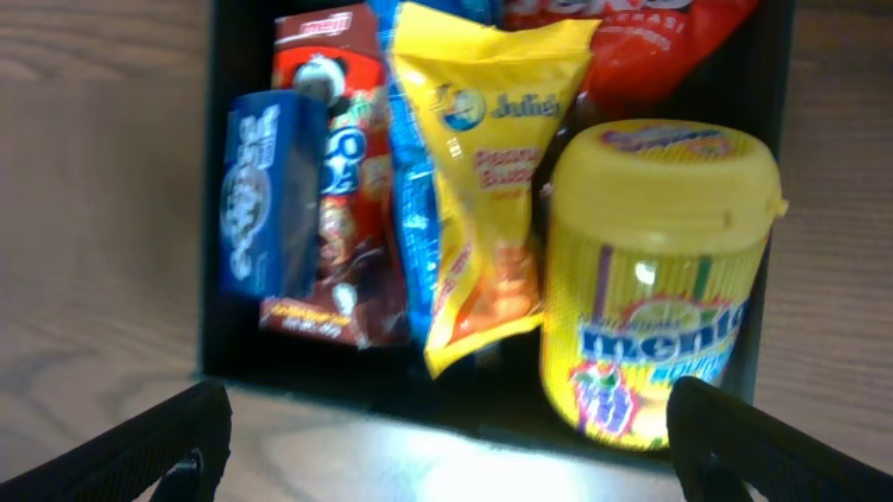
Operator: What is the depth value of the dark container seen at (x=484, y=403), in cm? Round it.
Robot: 17 cm
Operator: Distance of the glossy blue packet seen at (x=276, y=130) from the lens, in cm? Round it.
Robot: 16 cm
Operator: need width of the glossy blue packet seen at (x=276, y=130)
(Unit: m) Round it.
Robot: 0.04 m
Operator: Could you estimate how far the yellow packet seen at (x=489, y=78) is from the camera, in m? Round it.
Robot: 0.15 m
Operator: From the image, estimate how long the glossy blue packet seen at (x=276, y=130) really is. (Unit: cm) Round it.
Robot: 8 cm
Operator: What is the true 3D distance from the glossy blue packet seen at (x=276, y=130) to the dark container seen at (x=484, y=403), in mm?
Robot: 125 mm
